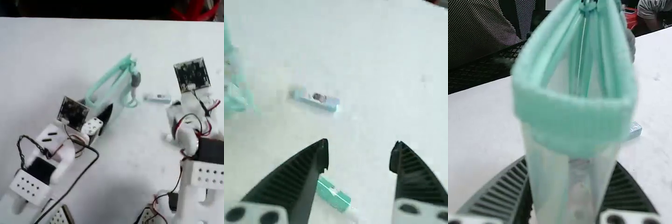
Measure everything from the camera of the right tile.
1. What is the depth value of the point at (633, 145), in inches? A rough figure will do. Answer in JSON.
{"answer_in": 11}
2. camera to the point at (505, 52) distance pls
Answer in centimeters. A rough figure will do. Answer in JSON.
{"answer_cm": 71}
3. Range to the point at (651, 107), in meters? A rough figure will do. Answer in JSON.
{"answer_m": 0.34}
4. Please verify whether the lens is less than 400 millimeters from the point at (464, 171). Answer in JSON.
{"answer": true}
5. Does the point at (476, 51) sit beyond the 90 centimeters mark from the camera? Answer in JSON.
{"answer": false}
